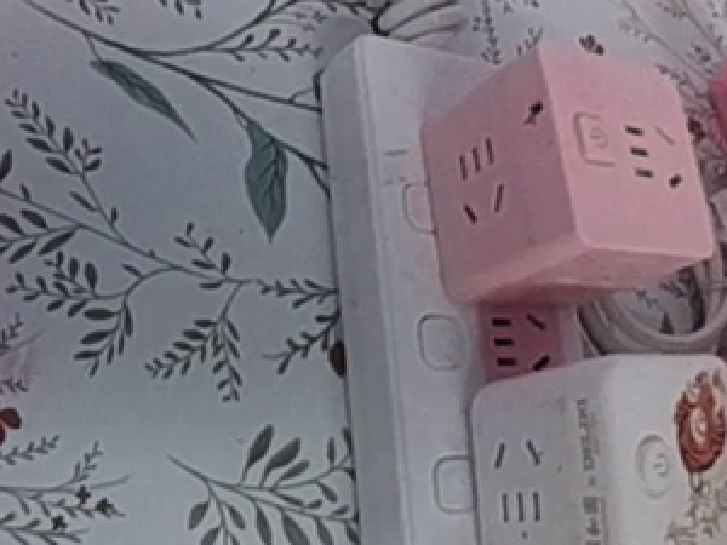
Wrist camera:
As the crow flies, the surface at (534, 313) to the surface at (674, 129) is 7.4 centimetres.
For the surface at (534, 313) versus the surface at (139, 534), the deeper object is the surface at (534, 313).
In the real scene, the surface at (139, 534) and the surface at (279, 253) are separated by 9.7 centimetres, point to point.
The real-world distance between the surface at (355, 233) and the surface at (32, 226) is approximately 9.6 centimetres.
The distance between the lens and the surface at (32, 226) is 22.0 centimetres.
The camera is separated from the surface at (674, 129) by 23.4 centimetres.
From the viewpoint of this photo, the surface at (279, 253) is 25.8 centimetres away.
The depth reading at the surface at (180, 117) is 25.4 centimetres.
